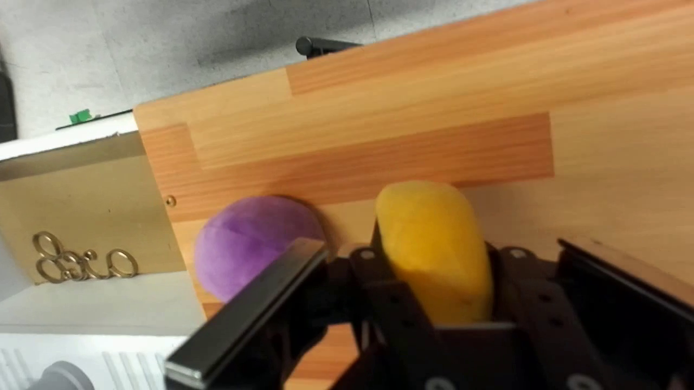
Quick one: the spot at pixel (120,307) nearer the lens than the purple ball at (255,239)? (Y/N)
N.
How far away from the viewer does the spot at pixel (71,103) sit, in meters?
1.040m.
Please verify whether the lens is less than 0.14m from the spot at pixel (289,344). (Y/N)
Y.
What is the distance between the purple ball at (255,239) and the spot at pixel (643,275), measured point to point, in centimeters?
14.5cm.
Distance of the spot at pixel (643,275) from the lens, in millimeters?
105mm.
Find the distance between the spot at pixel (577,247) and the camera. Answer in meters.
0.122m.
